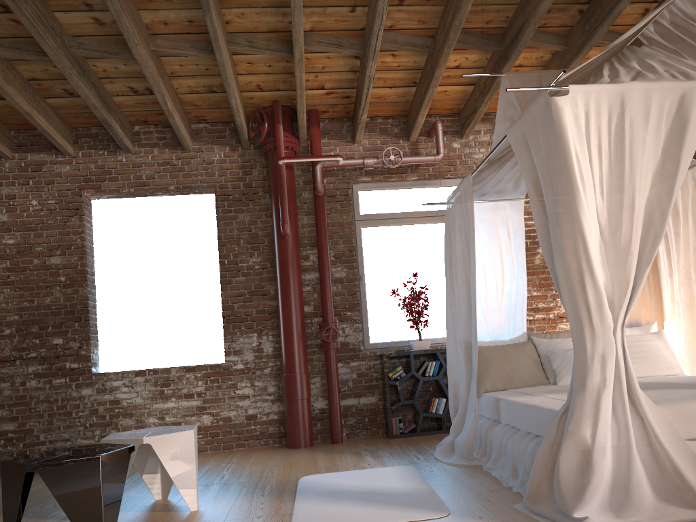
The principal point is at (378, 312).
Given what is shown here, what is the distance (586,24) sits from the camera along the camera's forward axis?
4818mm

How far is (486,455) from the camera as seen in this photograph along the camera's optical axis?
422 cm

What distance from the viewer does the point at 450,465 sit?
14.4ft

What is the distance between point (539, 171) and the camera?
3.17m

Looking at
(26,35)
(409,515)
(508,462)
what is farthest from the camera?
(26,35)

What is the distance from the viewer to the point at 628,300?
289 cm

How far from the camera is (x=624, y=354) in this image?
2943 mm

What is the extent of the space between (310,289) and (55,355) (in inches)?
102

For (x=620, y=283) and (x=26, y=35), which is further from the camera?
(x=26, y=35)

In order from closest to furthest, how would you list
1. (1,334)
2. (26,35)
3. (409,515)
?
1. (409,515)
2. (26,35)
3. (1,334)

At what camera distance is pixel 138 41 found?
429 centimetres

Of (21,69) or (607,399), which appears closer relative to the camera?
(607,399)

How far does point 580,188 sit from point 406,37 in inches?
110

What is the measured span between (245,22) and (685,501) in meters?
4.34

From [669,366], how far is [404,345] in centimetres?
257

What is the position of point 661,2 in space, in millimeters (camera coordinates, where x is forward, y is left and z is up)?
(4764, -2245, 2467)

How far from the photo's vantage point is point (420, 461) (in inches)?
183

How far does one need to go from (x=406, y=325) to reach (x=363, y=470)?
2.25 m

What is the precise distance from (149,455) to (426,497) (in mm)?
1907

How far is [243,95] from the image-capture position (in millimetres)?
5709

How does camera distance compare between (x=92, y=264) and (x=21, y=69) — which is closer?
(x=21, y=69)

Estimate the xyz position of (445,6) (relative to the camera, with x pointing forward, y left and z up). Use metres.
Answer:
(4.57, -0.51, 2.33)

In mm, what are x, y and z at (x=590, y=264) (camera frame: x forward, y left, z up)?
(2834, -1006, 227)
